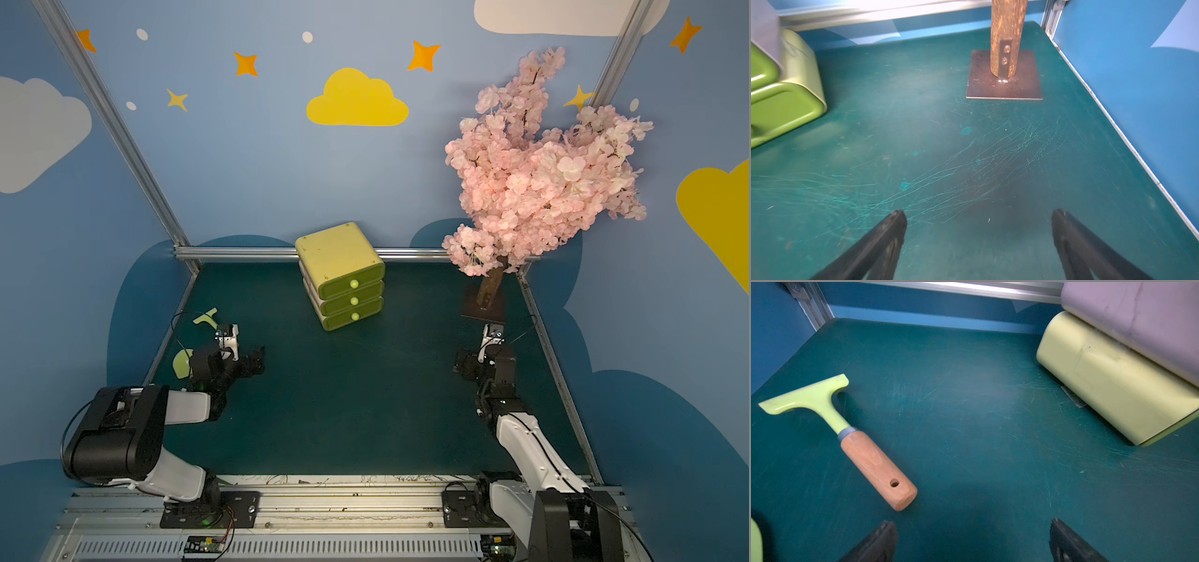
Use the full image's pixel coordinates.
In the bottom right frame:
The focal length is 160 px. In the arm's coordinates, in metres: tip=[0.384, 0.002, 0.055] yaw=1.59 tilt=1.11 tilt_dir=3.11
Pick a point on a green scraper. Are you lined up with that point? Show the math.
Green scraper: at (821, 398)
Going straight down, the gripper lands at: (968, 528)
Offset right in the picture ≈ -0.160 m
Offset up in the picture ≈ 0.109 m
Picture right, in the arm's axes = (cos(yaw), sin(yaw)) = (cos(1.59), sin(1.59)) = (-0.019, 1.000)
Picture up, in the arm's axes = (-sin(yaw), cos(yaw)) = (-1.000, -0.019)
Move = offset right · picture right + offset up · picture up = -0.160 · (-0.019, 1.000) + 0.109 · (-1.000, -0.019) = (-0.106, -0.162) m
New position = tip + move = (0.384, 0.002) + (-0.106, -0.162) = (0.278, -0.160) m
Length of the move = √((-0.106)² + (-0.162)²) = 0.194 m
Lined up (within 0.02 m)? 0.194 ≥ 0.02, so no
